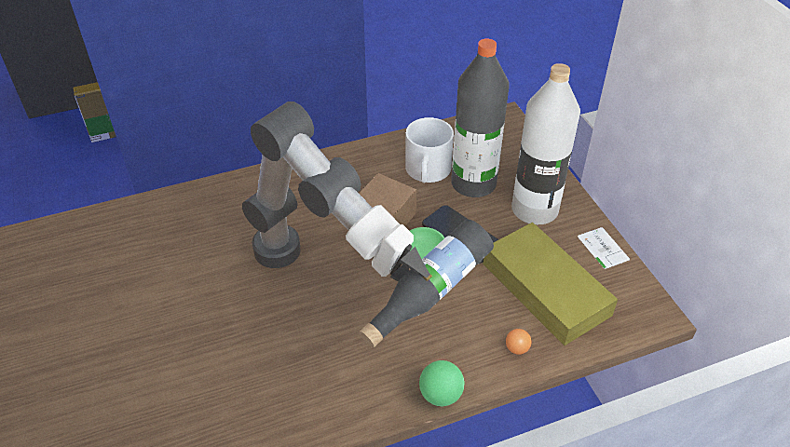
Looking at this photo, what's the depth of the box at pixel (550, 283)? Answer: 4.1 ft
Tell me the distance from the viewpoint to the bottle at pixel (546, 149). Answer: 4.2 ft
Answer this for the image: the ball at pixel (442, 383) closer to the camera than the mug at pixel (429, 158)? Yes or no? Answer: yes
Could you check which is nearer to the camera, the spot at (608, 199) or the spot at (565, 291)? Answer: the spot at (565, 291)
At what distance from the camera does the spot at (255, 36) appear? Answer: 7.7 ft
The spot at (54, 75) closer than the spot at (639, 237)? Yes or no? Answer: no
